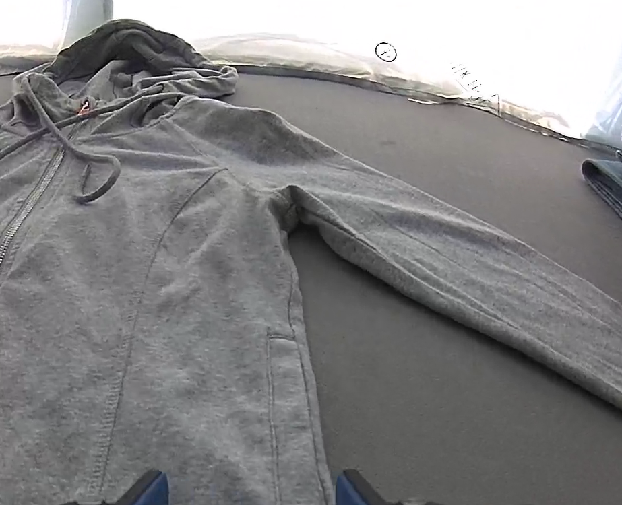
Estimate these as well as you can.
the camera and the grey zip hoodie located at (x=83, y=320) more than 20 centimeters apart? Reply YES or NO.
YES
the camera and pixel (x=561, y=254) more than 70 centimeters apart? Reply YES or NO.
NO
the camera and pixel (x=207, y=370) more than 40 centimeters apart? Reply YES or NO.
NO
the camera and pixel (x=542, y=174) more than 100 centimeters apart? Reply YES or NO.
NO
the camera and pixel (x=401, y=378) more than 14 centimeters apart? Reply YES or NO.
YES
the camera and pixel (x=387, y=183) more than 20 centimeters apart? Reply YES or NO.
YES
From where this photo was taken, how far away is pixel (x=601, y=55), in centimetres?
62.5 centimeters or so.
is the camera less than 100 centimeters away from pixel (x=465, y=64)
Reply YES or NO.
YES
